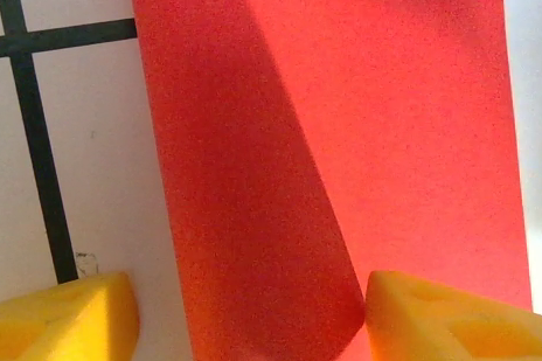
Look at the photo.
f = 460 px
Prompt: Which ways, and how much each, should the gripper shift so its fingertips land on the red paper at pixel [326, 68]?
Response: Reaching the red paper means the fingers travel 1.7 cm right, 3.9 cm up and 2.5 cm forward.

